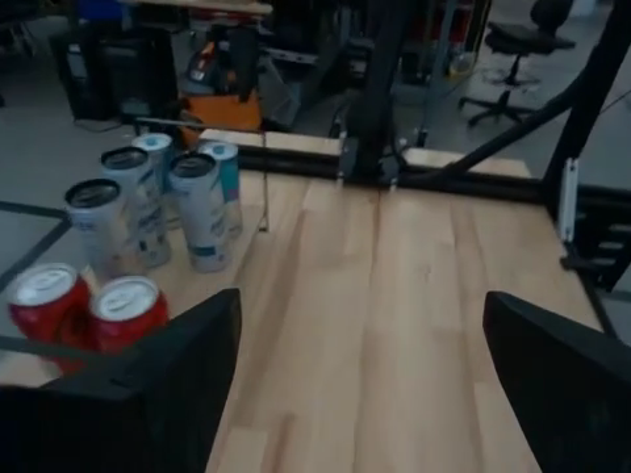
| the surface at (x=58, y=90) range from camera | 11.3ft |
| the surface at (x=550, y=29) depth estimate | 9.8ft |
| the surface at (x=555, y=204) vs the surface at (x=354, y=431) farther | the surface at (x=555, y=204) |
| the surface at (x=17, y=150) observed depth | 8.9ft |
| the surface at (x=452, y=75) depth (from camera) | 12.4ft |
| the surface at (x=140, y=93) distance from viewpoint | 9.7ft |
